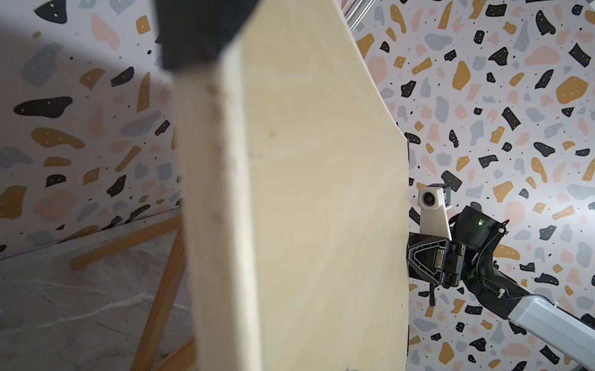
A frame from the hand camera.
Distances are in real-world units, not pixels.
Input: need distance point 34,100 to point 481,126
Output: Approximately 77.2 cm.
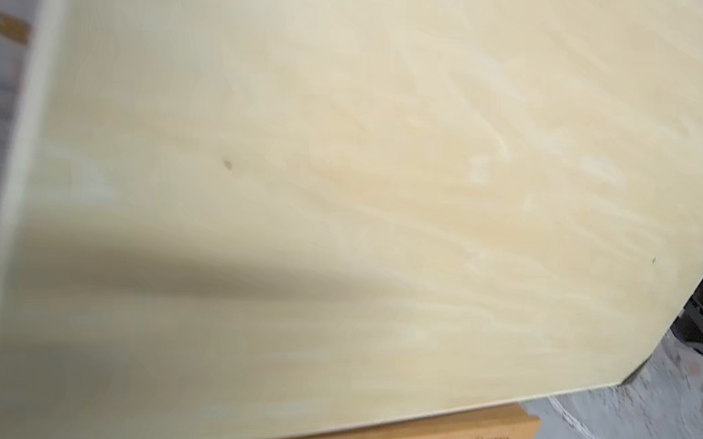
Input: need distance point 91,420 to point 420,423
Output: Approximately 14.1 cm.
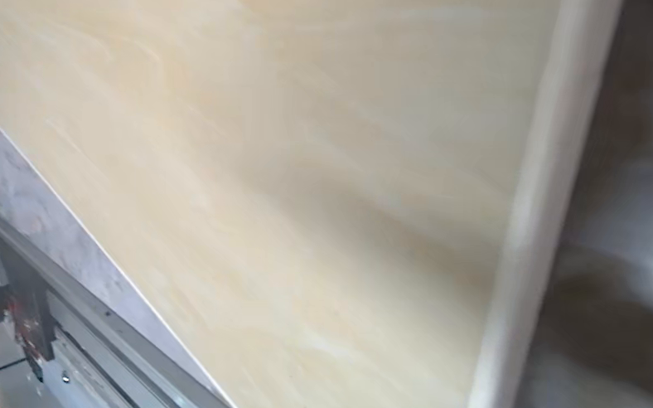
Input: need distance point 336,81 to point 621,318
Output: Approximately 6.6 cm.
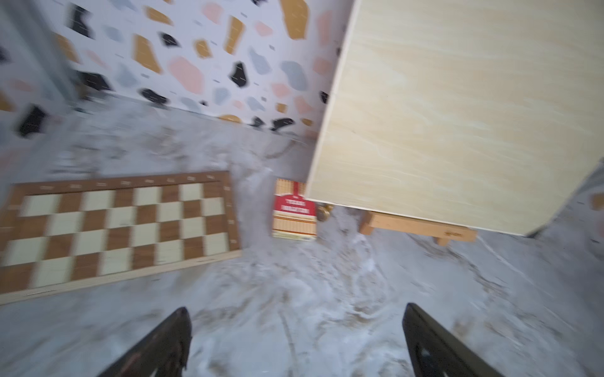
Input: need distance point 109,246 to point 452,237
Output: Approximately 47.0 cm.
